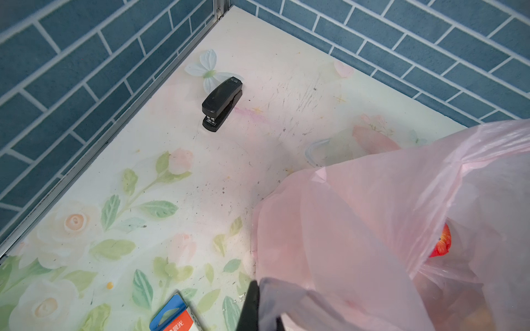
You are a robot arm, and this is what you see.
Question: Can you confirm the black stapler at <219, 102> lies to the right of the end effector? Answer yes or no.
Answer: no

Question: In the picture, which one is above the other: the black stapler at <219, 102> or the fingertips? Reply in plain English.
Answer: The black stapler at <219, 102> appears above the fingertips in the picture.

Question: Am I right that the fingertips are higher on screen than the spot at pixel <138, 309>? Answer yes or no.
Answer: Yes.

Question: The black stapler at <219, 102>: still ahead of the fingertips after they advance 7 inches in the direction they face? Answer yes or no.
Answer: yes

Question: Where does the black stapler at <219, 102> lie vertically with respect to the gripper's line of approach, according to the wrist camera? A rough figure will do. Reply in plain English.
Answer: It's 2 inches up.

